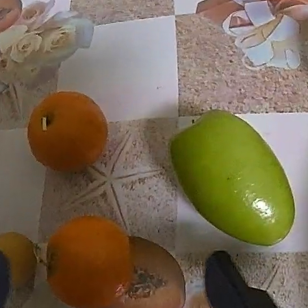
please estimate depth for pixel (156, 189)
The estimated depth of pixel (156, 189) from the camera is 15 cm.

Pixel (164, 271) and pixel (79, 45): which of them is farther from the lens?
Comparing pixel (164, 271) with pixel (79, 45), the object at greater depth is pixel (79, 45).

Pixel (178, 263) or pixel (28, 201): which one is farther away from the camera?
Comparing pixel (178, 263) with pixel (28, 201), the object at greater depth is pixel (28, 201).

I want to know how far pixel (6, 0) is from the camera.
Pixel (6, 0) sits 22 cm from the camera.

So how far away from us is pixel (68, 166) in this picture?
By my estimate, pixel (68, 166) is 15 cm from the camera.

